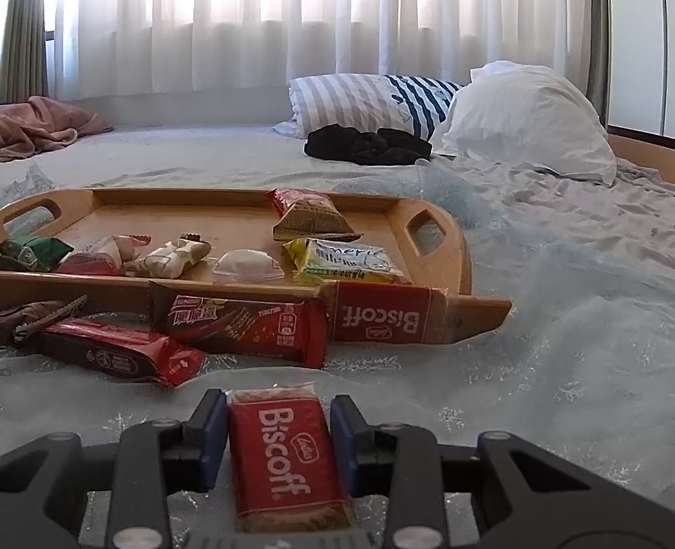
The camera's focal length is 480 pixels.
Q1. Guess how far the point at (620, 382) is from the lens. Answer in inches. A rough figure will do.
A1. 8 inches

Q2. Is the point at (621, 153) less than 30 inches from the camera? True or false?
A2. false

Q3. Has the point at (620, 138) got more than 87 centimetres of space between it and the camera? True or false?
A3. true

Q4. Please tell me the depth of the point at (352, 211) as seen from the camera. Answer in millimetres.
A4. 468 millimetres

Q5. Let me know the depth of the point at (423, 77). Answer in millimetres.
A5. 1544 millimetres

